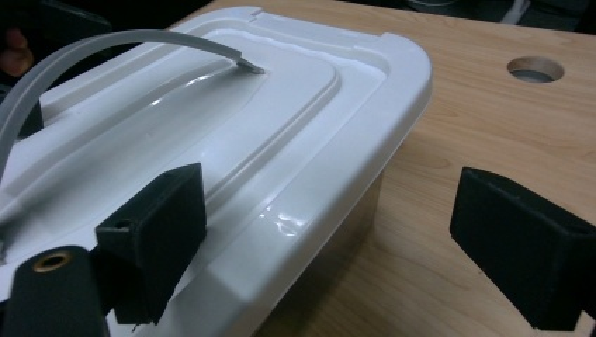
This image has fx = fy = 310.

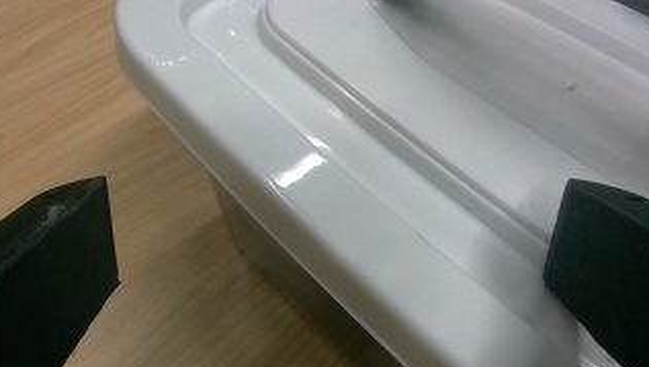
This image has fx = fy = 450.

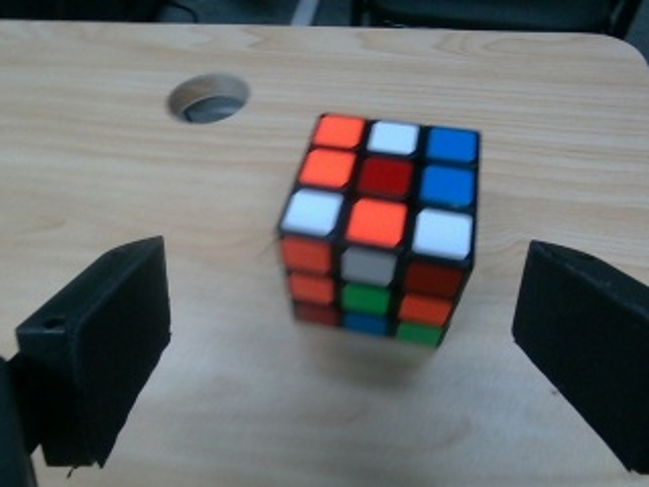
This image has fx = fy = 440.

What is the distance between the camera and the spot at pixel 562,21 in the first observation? ~1.403 m.
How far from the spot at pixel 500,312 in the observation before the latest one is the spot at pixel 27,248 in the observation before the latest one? ~0.079 m.
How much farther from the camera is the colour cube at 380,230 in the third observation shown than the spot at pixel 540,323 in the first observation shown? 0.063 m.
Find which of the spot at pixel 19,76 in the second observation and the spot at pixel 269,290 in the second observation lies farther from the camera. The spot at pixel 19,76 in the second observation.
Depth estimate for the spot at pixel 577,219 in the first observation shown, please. ~0.063 m.
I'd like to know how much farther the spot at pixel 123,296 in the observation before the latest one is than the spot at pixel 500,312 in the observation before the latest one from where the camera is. ~0.125 m.
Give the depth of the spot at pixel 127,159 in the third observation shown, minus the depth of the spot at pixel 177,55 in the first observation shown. 0.039 m.
